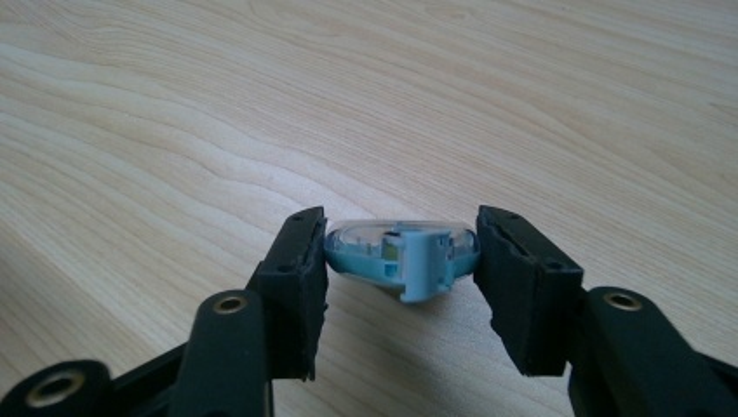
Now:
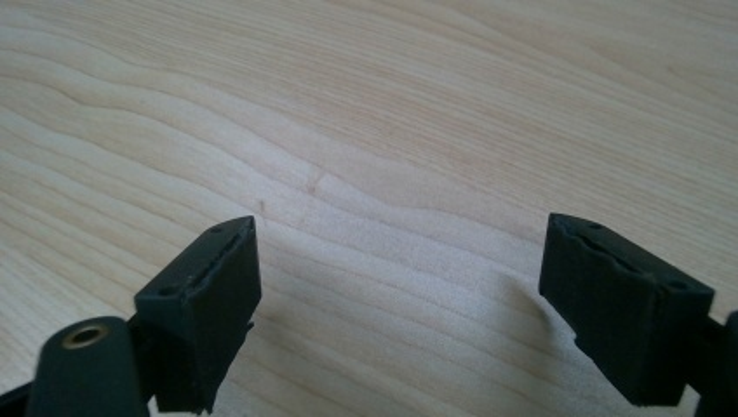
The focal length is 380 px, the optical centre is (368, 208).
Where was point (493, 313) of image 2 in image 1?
hidden
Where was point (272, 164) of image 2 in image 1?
hidden
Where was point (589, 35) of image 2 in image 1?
[649, 138]
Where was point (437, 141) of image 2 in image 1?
hidden
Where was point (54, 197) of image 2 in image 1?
[211, 265]
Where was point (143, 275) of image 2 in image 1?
hidden
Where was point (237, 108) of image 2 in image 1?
[355, 190]
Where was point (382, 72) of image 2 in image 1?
[475, 162]
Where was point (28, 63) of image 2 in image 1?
[166, 133]
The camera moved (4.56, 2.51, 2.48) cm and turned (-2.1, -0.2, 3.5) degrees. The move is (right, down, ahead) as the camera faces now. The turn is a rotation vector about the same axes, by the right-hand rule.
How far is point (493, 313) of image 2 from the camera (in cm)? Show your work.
Match in image 1: hidden, so can't triangulate
Depth by eye ~ 10.7 cm
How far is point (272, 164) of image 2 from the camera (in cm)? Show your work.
Match in image 1: hidden, so can't triangulate
Depth by eye ~ 13.5 cm
